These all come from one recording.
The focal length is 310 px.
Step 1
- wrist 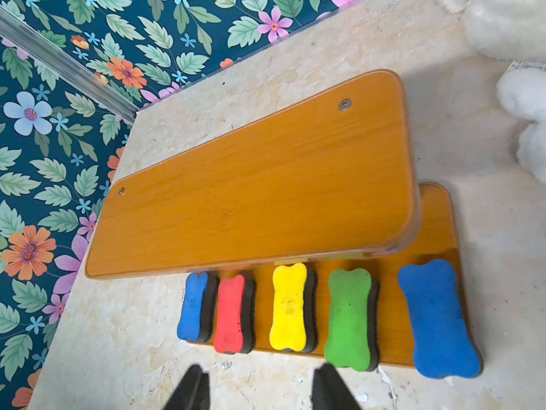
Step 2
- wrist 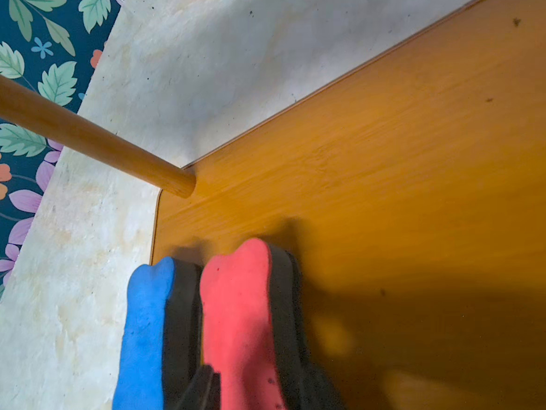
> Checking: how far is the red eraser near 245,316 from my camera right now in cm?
approx. 11.0 centimetres
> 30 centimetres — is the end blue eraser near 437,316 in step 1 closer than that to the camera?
yes
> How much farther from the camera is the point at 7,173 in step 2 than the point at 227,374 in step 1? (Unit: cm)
12.0 centimetres
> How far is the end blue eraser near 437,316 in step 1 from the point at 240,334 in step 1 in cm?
approx. 17.0 centimetres
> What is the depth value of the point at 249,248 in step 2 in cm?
approx. 12.1 centimetres
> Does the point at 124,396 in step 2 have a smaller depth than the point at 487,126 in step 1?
yes
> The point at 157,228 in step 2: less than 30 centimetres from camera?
yes
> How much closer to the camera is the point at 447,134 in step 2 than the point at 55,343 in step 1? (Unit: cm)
45.0 centimetres
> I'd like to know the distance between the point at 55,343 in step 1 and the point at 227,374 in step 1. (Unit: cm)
approx. 44.0 centimetres
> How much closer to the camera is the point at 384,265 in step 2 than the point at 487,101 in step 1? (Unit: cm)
17.6 centimetres
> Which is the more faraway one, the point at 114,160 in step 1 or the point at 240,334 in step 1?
the point at 114,160 in step 1
